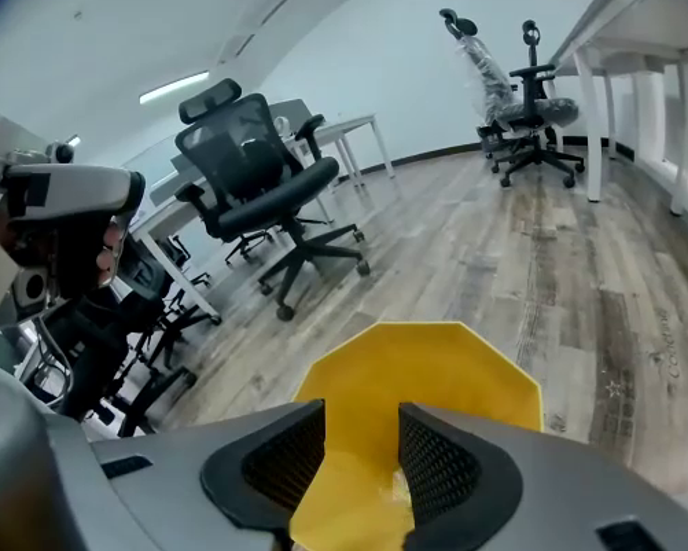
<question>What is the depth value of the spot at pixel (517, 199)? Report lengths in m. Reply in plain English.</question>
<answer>Looking through the camera, the spot at pixel (517, 199) is about 0.85m away.</answer>
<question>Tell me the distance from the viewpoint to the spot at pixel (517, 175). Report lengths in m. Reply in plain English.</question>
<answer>The camera sees the spot at pixel (517, 175) at a depth of 1.11m.</answer>
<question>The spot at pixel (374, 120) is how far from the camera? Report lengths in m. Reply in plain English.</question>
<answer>The spot at pixel (374, 120) has a depth from the camera of 2.03m.</answer>
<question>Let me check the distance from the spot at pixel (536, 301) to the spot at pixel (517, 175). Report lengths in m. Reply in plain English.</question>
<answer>The real-world distance between the spot at pixel (536, 301) and the spot at pixel (517, 175) is approximately 1.24m.</answer>
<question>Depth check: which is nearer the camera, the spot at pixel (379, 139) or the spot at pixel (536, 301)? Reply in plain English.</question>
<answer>Of the spot at pixel (379, 139) and the spot at pixel (536, 301), the shallower in depth is the spot at pixel (536, 301).</answer>
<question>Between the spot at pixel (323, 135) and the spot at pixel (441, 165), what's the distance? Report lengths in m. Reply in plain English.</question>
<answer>The 3D distance between the spot at pixel (323, 135) and the spot at pixel (441, 165) comes to 1.26m.</answer>
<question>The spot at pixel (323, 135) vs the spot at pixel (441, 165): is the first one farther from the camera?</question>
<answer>No.</answer>
